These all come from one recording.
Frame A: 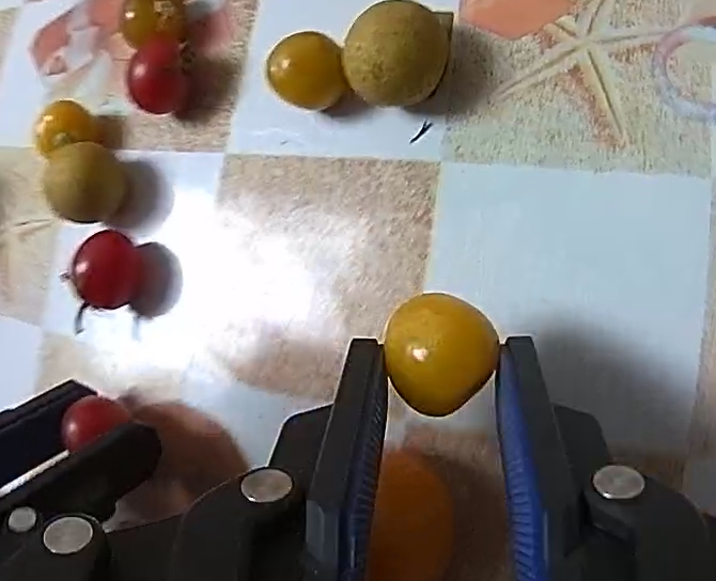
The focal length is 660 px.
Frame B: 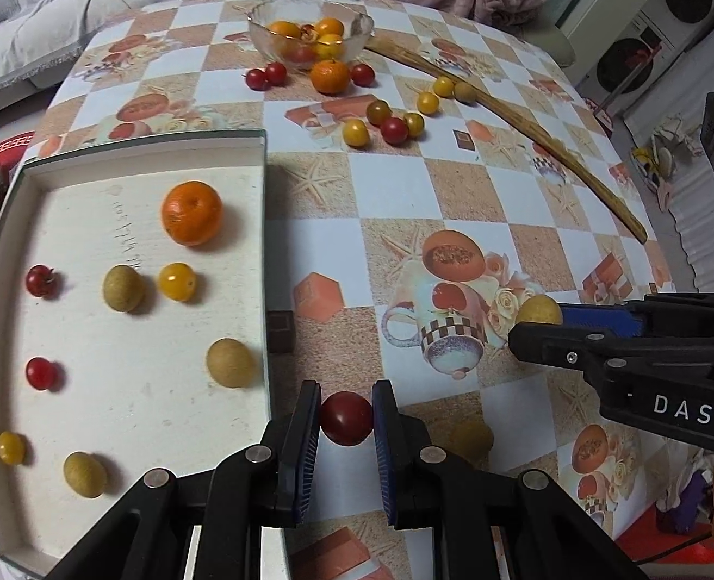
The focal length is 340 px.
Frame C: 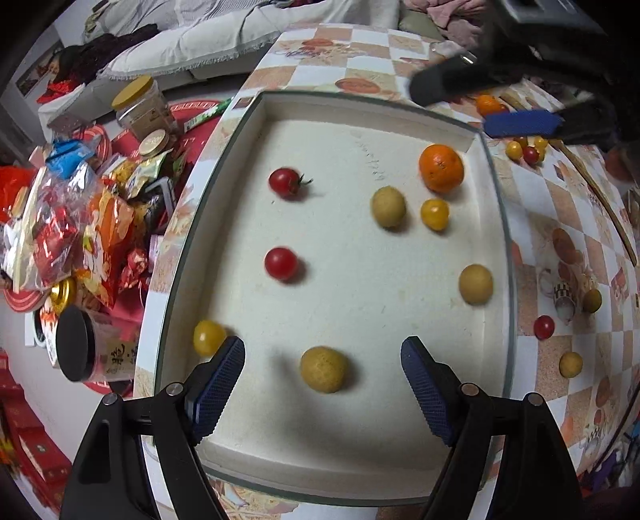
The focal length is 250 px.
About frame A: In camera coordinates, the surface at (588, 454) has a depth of 9 centimetres.
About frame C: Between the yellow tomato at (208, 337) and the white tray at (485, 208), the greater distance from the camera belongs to the white tray.
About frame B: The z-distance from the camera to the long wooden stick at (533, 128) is 32 centimetres.
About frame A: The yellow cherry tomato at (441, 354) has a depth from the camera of 11 centimetres.
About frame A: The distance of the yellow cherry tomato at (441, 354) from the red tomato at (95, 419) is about 10 centimetres.
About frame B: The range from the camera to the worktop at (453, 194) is 26 centimetres.
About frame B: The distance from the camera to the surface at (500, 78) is 37 centimetres.
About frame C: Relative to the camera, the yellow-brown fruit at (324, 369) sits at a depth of 12 centimetres.
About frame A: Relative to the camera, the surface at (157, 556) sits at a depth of 8 centimetres.
